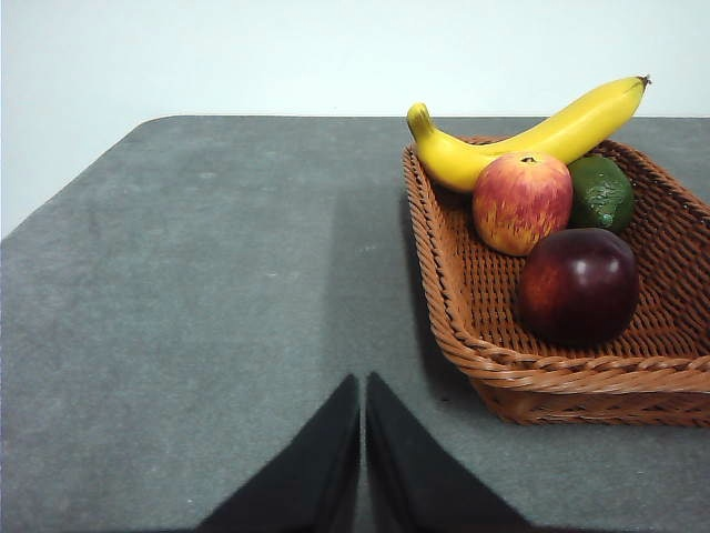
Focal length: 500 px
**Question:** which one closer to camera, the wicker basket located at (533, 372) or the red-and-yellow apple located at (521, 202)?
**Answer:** The wicker basket is closer.

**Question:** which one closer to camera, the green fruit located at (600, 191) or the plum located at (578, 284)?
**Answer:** The plum is closer.

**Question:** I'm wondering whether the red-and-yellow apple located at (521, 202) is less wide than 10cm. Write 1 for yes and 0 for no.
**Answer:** 1

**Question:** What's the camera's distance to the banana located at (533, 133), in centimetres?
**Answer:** Maybe 40.7cm.

